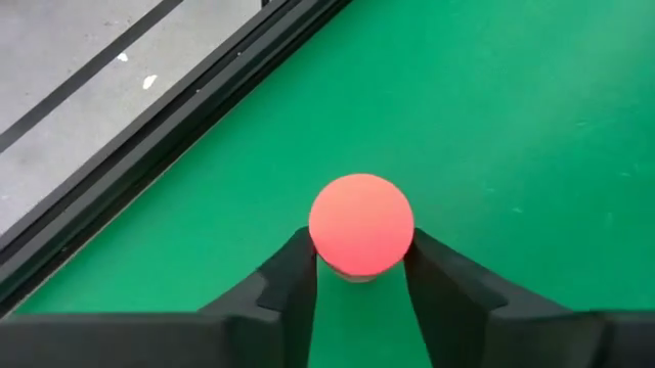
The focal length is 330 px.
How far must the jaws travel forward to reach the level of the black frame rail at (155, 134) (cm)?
Roughly 5.9 centimetres.
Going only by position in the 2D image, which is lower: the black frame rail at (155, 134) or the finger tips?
The finger tips.
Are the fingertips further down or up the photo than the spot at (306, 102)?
Down.
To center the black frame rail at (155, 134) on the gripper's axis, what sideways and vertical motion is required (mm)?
Left by 94 millimetres; up by 25 millimetres.
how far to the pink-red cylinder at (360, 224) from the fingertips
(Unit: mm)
Roughly 20 millimetres.
